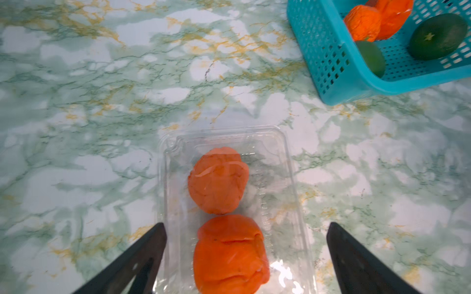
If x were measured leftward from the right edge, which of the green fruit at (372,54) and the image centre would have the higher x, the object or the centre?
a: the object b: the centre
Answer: b
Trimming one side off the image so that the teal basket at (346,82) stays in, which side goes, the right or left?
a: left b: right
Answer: a
